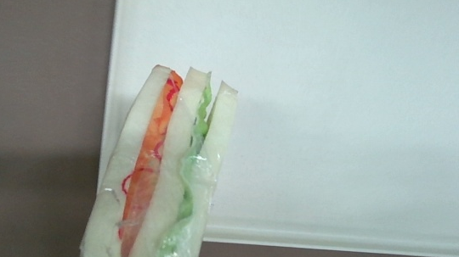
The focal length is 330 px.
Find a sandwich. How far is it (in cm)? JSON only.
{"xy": [144, 231], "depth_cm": 12.2}
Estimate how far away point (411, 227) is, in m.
0.31
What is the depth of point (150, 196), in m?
0.13
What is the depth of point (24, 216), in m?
0.27
